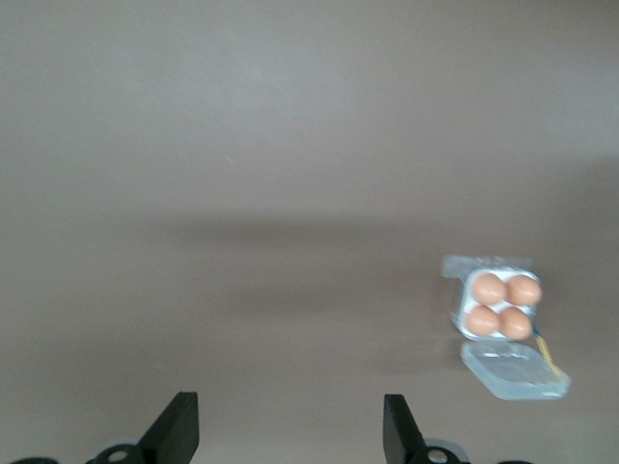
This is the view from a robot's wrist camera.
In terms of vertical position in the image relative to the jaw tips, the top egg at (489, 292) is further up.
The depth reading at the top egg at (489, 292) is 52.1 centimetres.
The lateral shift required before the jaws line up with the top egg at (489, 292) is 23.1 centimetres right.
